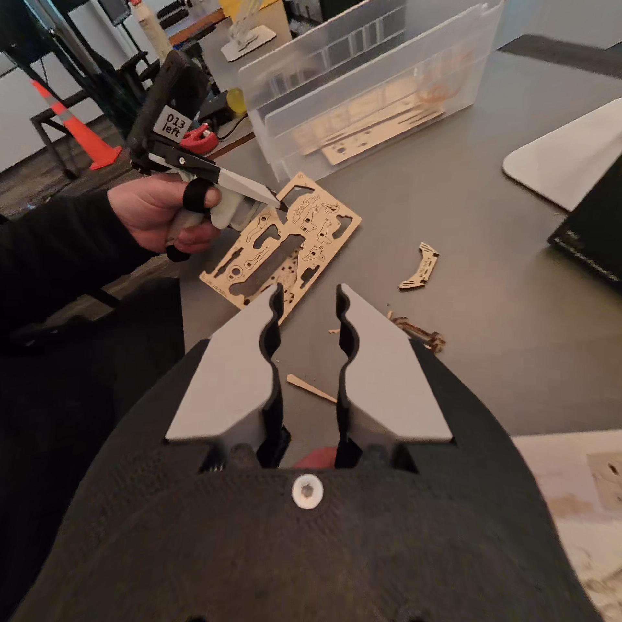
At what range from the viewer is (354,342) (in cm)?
9.6

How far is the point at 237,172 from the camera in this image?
45.3 cm

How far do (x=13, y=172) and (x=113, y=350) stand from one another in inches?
213.81

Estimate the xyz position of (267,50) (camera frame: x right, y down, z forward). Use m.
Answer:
(-0.127, -0.760, 0.760)

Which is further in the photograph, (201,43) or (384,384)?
(201,43)

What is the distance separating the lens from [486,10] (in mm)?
272

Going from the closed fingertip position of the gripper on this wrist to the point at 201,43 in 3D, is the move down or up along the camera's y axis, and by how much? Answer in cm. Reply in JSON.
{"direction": "up", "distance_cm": 109.8}

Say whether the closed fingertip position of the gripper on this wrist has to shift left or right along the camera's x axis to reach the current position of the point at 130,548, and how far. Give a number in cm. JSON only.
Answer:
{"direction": "left", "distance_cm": 3.0}

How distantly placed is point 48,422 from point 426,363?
302 mm

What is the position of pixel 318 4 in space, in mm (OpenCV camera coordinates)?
(13, -510, 434)

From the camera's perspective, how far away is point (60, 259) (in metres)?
0.284

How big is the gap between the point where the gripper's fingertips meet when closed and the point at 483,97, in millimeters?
412

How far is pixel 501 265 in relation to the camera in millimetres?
228

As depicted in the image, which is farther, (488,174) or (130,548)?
(488,174)

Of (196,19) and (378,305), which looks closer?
(378,305)

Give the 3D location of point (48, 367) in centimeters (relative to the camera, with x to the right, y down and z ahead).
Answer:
(-28.8, 6.1, 28.5)

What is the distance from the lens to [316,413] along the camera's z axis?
212 millimetres

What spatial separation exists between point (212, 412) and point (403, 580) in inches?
2.00

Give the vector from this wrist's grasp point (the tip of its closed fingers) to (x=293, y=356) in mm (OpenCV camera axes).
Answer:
(-16, 57, 92)

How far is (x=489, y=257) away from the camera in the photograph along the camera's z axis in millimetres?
235

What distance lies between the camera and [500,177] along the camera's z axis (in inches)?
10.91

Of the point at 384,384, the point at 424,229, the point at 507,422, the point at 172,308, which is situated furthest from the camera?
the point at 172,308

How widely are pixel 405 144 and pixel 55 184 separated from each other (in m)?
4.127

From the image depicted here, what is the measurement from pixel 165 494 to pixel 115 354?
1.109 ft

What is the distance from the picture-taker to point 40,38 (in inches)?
87.67

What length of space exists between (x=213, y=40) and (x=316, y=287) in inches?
54.15

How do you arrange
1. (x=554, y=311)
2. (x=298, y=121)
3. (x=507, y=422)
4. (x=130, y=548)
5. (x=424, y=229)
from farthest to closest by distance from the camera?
(x=298, y=121), (x=424, y=229), (x=554, y=311), (x=507, y=422), (x=130, y=548)
